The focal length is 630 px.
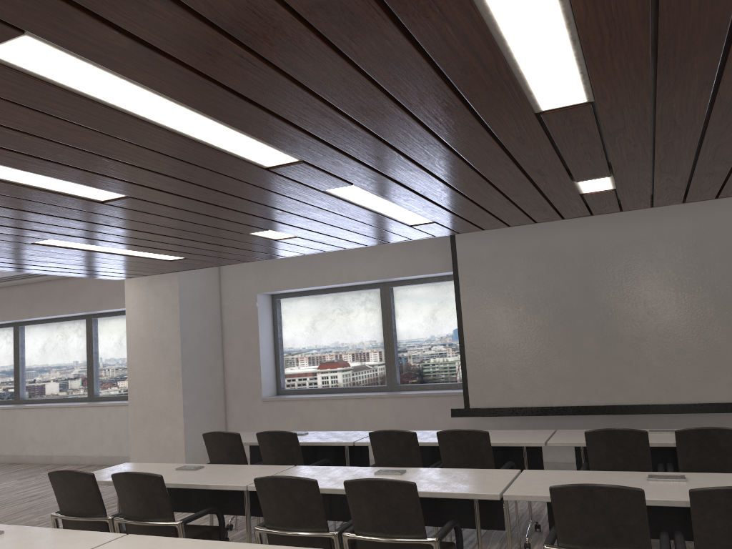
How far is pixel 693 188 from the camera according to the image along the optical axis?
14.1 feet

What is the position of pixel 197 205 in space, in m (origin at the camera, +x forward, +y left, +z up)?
(3.80, 1.01, 0.41)

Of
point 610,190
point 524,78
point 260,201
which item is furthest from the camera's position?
point 610,190

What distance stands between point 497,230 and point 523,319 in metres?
0.99

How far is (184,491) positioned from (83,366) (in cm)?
675

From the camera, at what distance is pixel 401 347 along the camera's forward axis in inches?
324

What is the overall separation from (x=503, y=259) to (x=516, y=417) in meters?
1.85

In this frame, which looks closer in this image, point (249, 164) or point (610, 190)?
point (249, 164)

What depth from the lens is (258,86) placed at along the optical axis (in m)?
2.13

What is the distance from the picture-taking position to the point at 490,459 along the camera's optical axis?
4383 mm

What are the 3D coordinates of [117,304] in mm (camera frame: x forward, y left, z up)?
(9716, 3807, -451)

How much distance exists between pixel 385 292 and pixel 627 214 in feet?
10.6

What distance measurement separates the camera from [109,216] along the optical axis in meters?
3.93

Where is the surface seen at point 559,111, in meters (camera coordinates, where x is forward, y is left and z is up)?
(2.58, -0.79, 0.67)

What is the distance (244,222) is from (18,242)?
5.49ft

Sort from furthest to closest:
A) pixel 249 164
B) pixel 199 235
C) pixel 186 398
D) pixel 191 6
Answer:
1. pixel 186 398
2. pixel 199 235
3. pixel 249 164
4. pixel 191 6

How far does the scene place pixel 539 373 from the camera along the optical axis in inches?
255

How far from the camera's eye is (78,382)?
10.5 meters

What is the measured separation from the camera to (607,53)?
2.06 metres

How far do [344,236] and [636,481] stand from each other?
2925 millimetres

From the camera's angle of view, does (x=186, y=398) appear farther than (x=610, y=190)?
Yes

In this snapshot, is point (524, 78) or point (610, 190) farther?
point (610, 190)

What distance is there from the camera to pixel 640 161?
3489 mm
